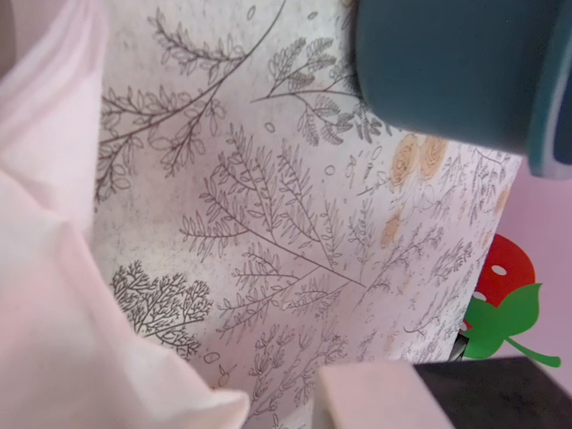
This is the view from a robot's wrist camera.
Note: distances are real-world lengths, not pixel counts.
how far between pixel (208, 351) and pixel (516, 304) 49.1 cm.
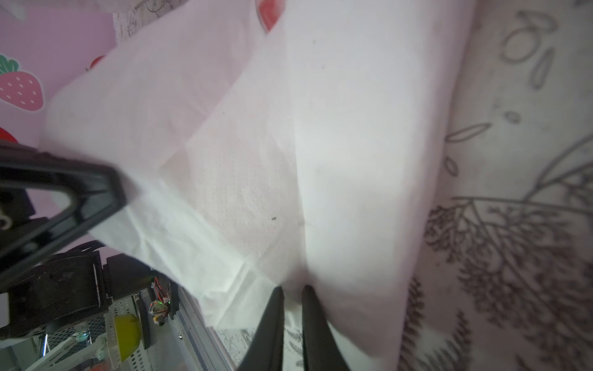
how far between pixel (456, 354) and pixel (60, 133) 14.7 cm.
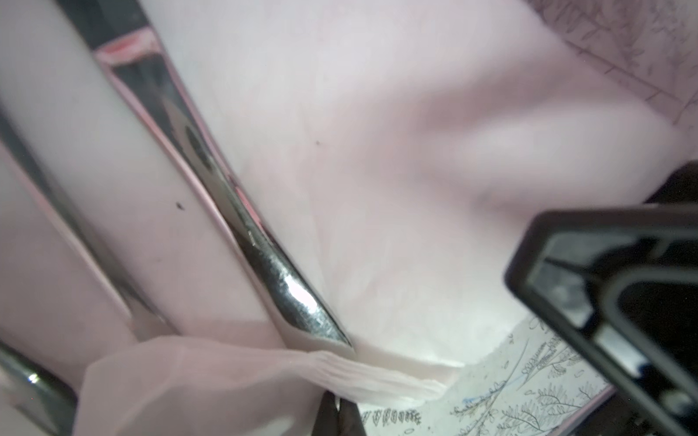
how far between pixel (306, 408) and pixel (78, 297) 6.4 cm.
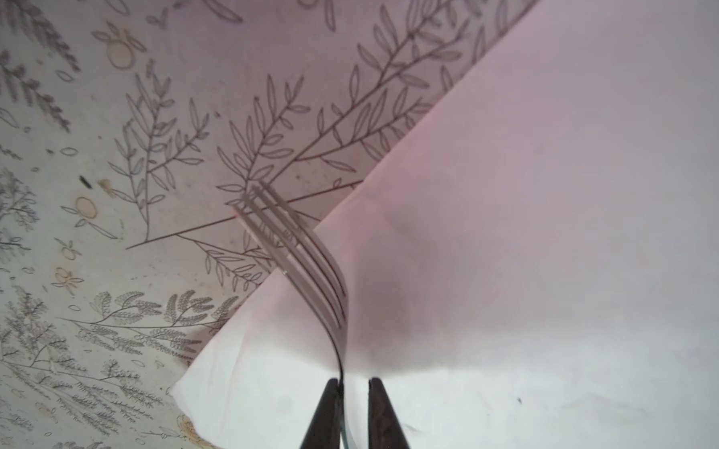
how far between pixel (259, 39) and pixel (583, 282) 10.6 cm.
